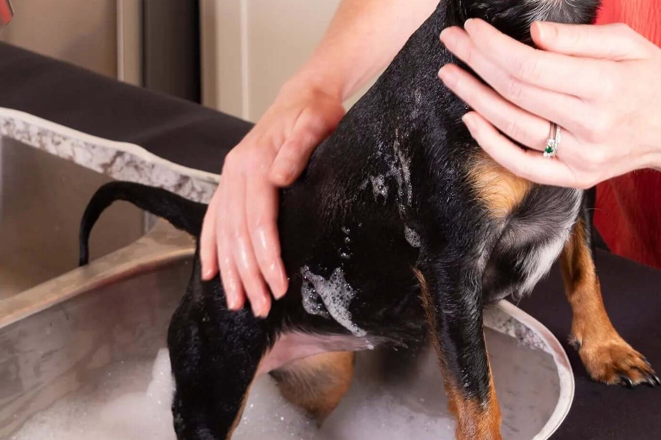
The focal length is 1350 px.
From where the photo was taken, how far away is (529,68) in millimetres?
847

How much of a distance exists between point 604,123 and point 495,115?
0.23 ft

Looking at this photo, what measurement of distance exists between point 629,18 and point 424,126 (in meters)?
0.44

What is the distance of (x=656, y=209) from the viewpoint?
1356 millimetres

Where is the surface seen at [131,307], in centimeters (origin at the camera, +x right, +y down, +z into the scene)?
(-19, 9, 131)

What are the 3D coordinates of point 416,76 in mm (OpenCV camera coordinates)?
(60, -100, 945)

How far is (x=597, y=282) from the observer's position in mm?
1072

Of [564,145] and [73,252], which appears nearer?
[564,145]

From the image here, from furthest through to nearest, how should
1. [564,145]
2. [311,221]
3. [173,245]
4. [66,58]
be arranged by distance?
[66,58]
[173,245]
[311,221]
[564,145]

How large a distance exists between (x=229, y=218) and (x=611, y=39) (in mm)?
353

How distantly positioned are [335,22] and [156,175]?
0.77ft

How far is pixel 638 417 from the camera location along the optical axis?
3.31 ft

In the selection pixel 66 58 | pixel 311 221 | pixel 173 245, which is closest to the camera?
pixel 311 221

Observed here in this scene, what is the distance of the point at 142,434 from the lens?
4.16ft

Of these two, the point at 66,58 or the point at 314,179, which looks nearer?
the point at 314,179

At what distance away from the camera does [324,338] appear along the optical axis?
1108mm

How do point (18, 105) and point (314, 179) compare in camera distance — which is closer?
point (314, 179)

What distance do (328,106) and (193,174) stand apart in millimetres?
183

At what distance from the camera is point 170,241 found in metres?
1.34

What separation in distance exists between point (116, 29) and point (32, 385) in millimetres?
1779

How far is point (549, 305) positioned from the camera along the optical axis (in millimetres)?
1151

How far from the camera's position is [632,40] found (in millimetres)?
887

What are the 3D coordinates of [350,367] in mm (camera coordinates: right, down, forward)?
(18, 131, 1216)
